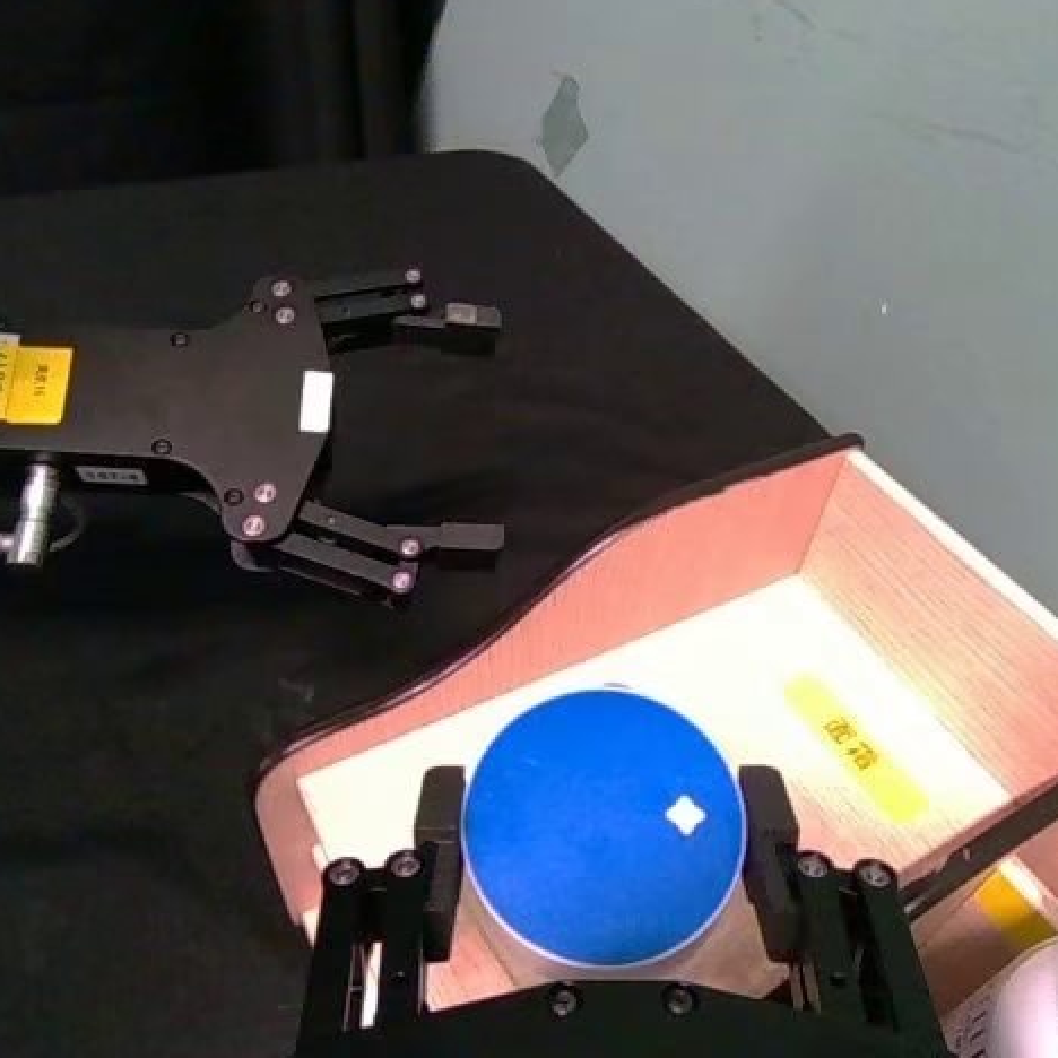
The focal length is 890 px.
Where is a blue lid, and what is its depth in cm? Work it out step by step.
Pixel: (604, 808)
Opposite edges: (464, 828), (742, 828)
Apparent size = 742 − 464 = 278 px
Physical size ≈ 4.6 cm
Depth = focal length × physical size / apparent size = 890 × 4.6 / 278 = 14.7 cm
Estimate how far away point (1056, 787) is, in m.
0.194
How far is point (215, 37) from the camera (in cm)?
78.0
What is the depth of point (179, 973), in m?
0.270
